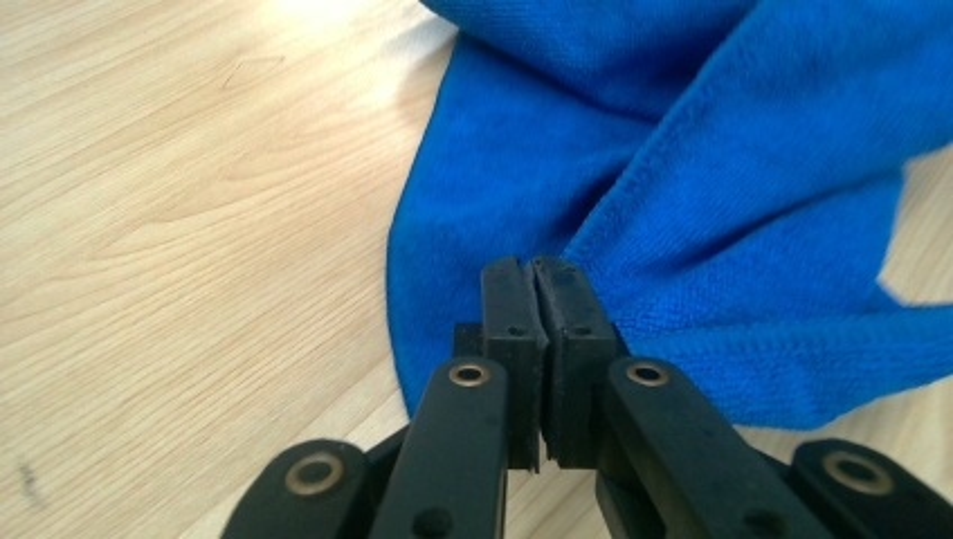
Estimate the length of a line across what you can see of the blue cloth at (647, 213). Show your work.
Physical span ≈ 17.2 cm
Edges: (396, 213), (893, 213)
Span in pixels = 893 - 396 = 497 px
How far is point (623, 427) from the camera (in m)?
0.07
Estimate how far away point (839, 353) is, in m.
0.10
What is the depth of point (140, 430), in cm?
14.1
